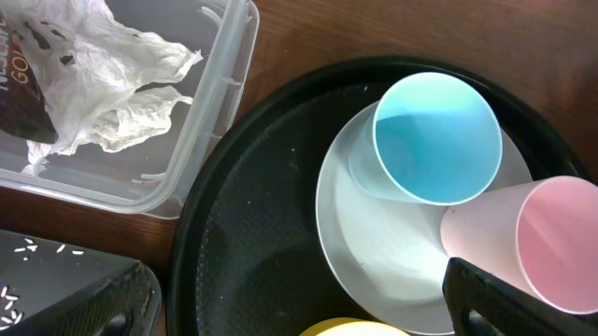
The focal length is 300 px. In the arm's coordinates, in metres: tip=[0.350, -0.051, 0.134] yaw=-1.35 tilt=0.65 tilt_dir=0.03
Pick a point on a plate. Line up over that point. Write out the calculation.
Plate: pixel (387, 258)
Spot straight below the gripper: (271, 245)
Error right in the picture ≈ 0.093 m
Error up in the picture ≈ -0.010 m
Picture right, in the arm's axes = (cos(yaw), sin(yaw)) = (cos(-1.35), sin(-1.35)) = (0.219, -0.976)
Picture up, in the arm's axes = (-sin(yaw), cos(yaw)) = (0.976, 0.219)
Move = error right × picture right + error up × picture up = 0.093 × (0.219, -0.976) + (-0.010) × (0.976, 0.219) = (0.011, -0.093) m
Target = tip + move = (0.350, -0.051) + (0.011, -0.093) = (0.361, -0.144) m
Distance to move = √(0.011² + (-0.093)²) = 0.094 m
Lined up already (within 0.02 m)? 0.094 ≥ 0.02, so no
